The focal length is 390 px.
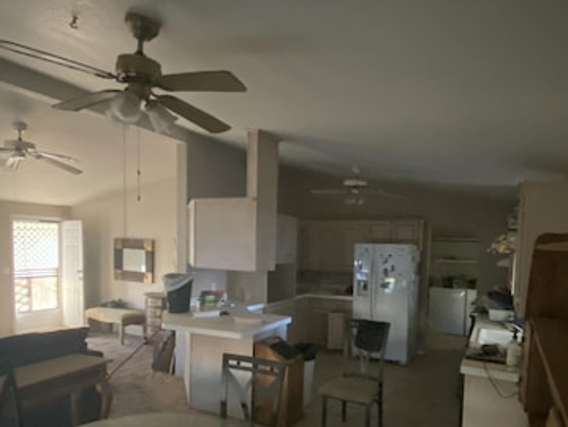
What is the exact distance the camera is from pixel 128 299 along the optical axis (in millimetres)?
7013

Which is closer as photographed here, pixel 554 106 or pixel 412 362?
pixel 554 106

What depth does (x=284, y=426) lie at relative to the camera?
317 centimetres

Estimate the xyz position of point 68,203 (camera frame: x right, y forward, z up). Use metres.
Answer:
(-3.93, 7.66, 0.09)

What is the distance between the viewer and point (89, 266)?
7.47m

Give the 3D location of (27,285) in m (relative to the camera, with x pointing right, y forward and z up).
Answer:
(-4.56, 7.26, -1.38)

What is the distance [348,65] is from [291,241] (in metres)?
3.92

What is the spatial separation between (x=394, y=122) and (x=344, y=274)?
4.17 m

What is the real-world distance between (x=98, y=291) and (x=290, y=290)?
153 inches

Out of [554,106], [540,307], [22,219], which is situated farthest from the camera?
[22,219]

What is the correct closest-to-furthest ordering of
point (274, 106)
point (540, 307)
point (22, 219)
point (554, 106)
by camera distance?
point (540, 307) → point (554, 106) → point (274, 106) → point (22, 219)

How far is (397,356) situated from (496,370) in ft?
10.2

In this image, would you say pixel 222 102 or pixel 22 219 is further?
pixel 22 219

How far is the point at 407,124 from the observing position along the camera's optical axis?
2883mm

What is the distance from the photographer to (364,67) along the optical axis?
2075mm

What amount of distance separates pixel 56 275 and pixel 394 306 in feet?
20.7

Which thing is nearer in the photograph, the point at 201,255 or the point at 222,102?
the point at 222,102

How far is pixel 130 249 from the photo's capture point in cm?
698

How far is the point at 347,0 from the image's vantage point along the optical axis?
155 cm

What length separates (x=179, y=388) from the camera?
13.7ft

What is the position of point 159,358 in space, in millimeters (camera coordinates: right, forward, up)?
(-1551, 4812, -1860)

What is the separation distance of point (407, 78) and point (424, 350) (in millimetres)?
4904

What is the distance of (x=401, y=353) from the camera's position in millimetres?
5064
